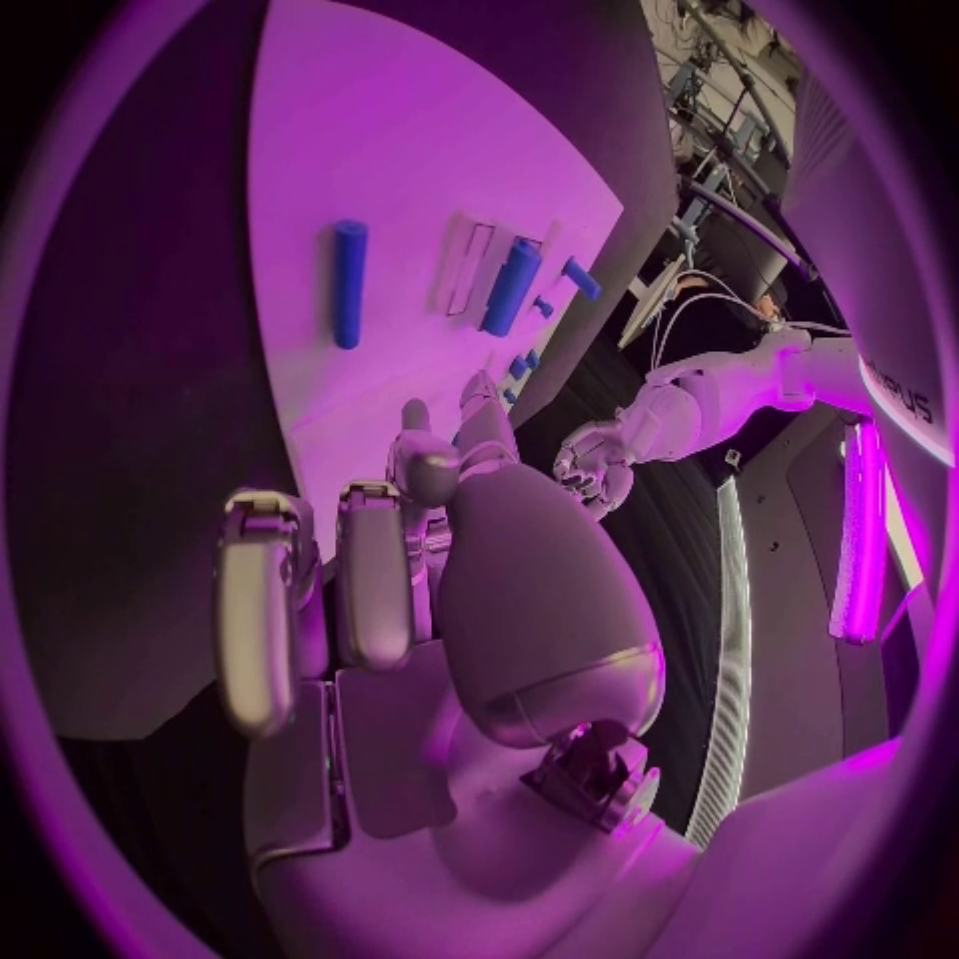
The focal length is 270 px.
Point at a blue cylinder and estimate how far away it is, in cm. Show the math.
Position in the image: (514, 280)
Edge pixels: (489, 333), (531, 244)
Apparent size = sqrt((531 - 489)**2 + (333 - 244)**2) = 98 px
True size ~ 6.2 cm
Depth = focal length * true size / apparent size = 270 * 6.2 / 98 = 17.1 cm
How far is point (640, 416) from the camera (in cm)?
30.0
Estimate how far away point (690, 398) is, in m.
0.27
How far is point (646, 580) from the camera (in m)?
1.12
